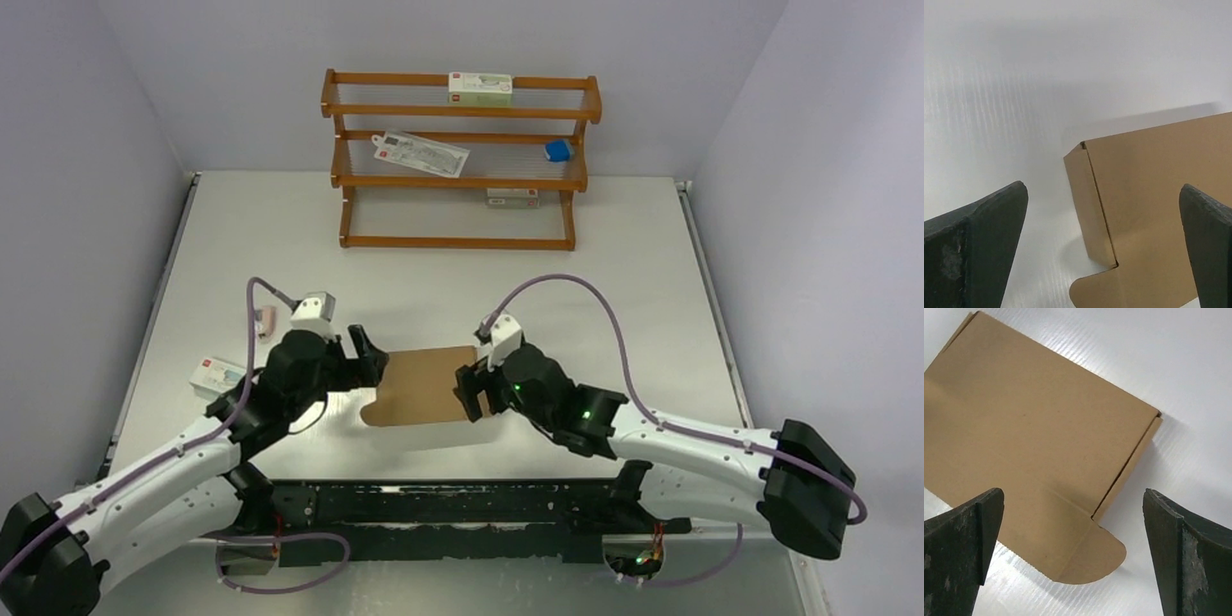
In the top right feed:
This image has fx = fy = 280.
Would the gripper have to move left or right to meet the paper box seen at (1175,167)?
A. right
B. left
A.
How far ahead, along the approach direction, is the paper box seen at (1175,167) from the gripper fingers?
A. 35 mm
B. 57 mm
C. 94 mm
B.
